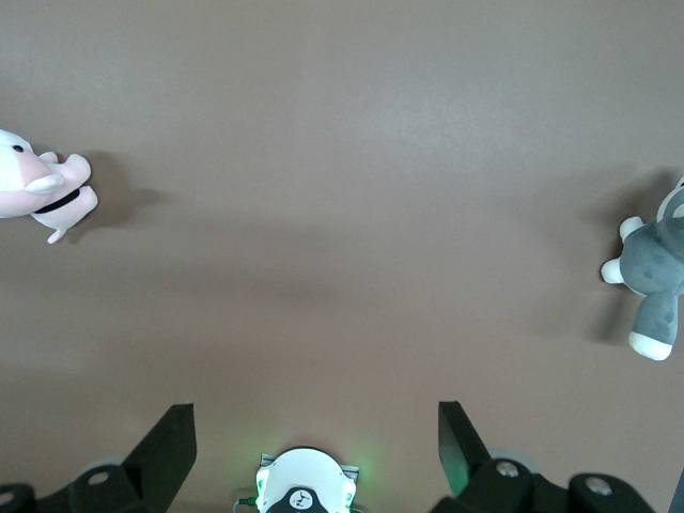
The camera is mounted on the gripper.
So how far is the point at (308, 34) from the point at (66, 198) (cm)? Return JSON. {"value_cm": 43.9}
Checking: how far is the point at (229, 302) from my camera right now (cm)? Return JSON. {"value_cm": 70.8}
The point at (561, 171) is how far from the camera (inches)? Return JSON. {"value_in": 25.2}
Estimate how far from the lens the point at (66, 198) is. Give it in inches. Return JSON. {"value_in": 24.4}
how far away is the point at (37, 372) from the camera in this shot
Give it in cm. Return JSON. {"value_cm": 75.2}
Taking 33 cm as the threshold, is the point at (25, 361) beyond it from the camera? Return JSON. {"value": true}
